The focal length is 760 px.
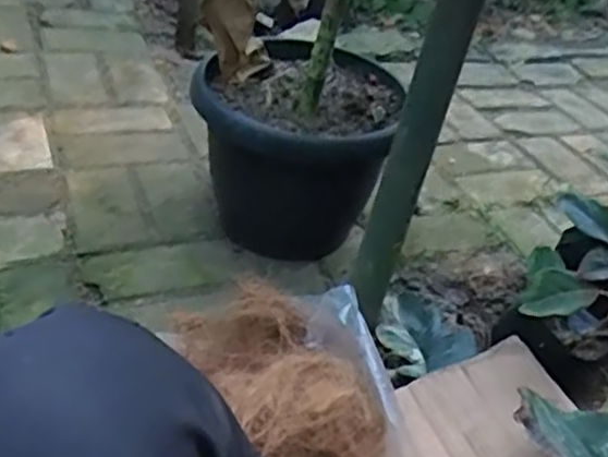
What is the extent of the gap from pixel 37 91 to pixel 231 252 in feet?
1.775

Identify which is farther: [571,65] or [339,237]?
[571,65]

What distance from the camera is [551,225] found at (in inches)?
49.69

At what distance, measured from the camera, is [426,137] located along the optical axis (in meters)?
0.833

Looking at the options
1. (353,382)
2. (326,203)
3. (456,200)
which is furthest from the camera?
(456,200)

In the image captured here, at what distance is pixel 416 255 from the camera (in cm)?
111.3

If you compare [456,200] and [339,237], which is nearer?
[339,237]

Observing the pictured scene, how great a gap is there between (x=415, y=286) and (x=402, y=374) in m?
0.185

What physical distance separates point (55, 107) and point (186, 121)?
0.224m

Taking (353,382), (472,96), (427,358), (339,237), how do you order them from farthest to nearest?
(472,96), (339,237), (427,358), (353,382)

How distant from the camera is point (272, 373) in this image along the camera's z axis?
2.089ft

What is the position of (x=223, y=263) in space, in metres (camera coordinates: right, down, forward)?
(-0.109, 0.047, 1.037)

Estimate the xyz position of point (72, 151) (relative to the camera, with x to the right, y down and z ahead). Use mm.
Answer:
(-362, -121, 1203)

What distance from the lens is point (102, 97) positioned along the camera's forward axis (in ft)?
4.518

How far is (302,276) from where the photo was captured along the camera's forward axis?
1.073 metres

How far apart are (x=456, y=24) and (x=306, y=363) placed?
36.8cm

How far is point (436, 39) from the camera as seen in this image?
0.773 meters

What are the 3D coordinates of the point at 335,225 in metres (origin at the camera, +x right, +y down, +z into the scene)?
(0.043, -0.004, 1.051)

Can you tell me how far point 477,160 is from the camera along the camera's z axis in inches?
55.93

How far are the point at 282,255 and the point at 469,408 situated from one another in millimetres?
343

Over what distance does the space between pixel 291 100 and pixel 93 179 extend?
33.2 cm

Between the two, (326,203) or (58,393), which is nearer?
(58,393)

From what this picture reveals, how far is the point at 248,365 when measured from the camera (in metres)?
0.661
